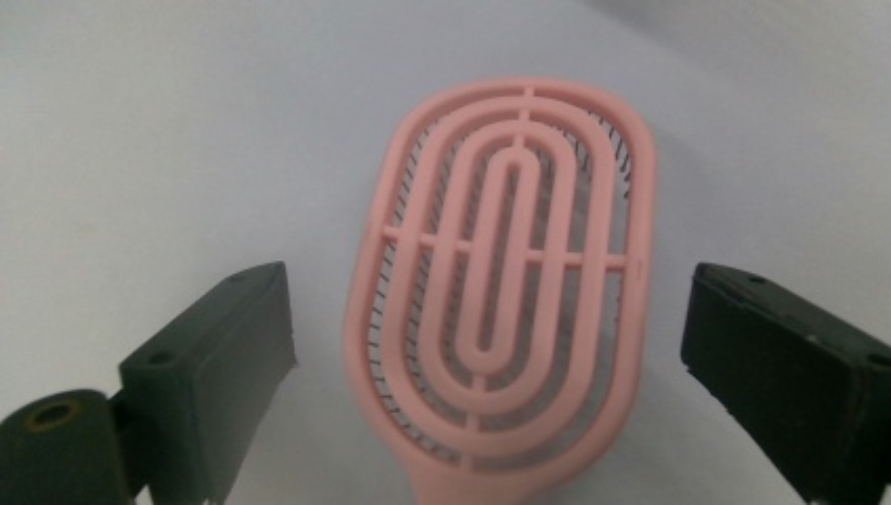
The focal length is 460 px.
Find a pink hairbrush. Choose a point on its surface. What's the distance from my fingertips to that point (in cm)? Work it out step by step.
Where the fingertips would meet: at (480, 278), depth ≈ 11.2 cm
Pink hairbrush: at (503, 234), depth ≈ 12.6 cm
Ahead = object depth − fingertip depth = 12.6 − 11.2 = 1.4 cm
Right of the fingertips ≈ 0.7 cm
Down from the fingertips ≈ -1.1 cm
Total distance = √(ahead² + right² + down²) = √(1.4² + 0.7² + (-1.1)²) = 1.9 cm
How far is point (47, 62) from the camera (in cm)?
20.1
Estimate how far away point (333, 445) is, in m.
0.143
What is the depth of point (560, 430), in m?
0.106
